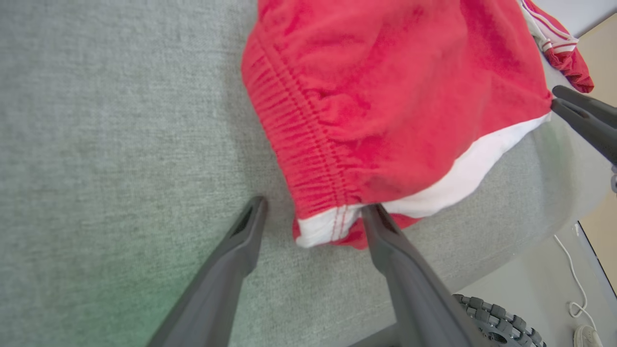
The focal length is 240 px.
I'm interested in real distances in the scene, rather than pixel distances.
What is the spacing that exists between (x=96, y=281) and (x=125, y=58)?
0.253 feet

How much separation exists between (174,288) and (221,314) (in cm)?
3.3

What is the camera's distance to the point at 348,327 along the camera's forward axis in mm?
122

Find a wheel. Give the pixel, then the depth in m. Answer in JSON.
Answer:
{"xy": [497, 322], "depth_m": 0.360}

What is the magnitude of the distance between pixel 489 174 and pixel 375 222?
0.15m

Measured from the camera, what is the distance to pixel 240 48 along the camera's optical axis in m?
0.10

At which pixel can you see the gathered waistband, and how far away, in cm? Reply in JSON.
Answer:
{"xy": [308, 158], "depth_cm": 8.6}

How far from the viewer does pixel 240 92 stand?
0.322ft

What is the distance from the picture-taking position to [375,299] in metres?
0.13

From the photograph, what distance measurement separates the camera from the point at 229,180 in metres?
0.09

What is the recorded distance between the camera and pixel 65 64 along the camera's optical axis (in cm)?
7.4

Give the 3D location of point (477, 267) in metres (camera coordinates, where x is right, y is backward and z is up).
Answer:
(0.131, -0.178, -0.078)

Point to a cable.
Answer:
[574,274]

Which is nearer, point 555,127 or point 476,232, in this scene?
point 476,232

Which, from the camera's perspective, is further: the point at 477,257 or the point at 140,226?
the point at 477,257

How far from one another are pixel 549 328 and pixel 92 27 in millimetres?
1203

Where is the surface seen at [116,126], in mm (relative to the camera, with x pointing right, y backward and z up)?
(-64, -78, 14)

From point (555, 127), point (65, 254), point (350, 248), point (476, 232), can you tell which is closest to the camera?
point (65, 254)

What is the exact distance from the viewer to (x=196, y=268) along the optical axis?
0.283 feet

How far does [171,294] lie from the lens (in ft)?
0.27
